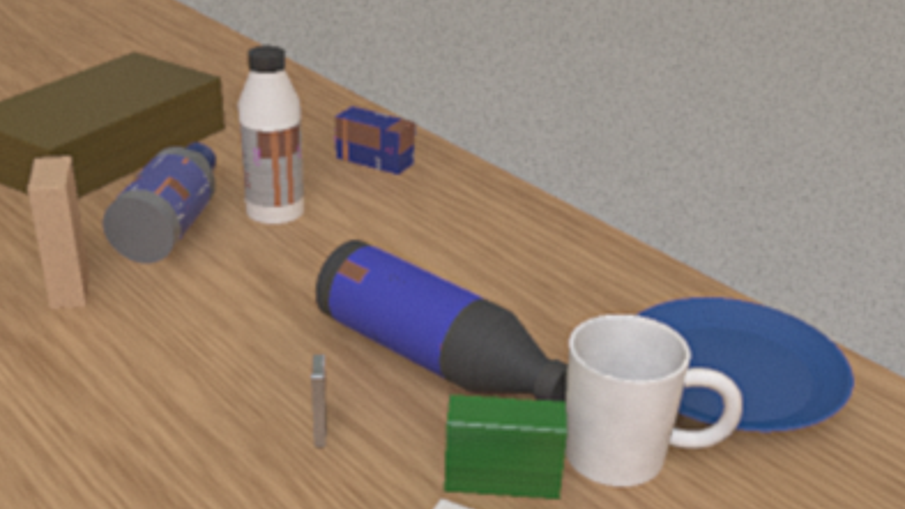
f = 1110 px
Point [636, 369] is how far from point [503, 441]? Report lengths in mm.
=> ~113 mm
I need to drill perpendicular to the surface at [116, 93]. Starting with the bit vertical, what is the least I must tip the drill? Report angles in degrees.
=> ~0°
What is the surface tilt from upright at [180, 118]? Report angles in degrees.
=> ~0°
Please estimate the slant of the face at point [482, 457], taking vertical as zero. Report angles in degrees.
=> ~0°
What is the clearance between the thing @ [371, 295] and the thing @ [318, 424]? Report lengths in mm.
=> ~70 mm
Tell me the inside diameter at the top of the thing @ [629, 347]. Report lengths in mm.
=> ~66 mm
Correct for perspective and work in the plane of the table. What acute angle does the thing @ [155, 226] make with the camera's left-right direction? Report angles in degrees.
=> ~80°
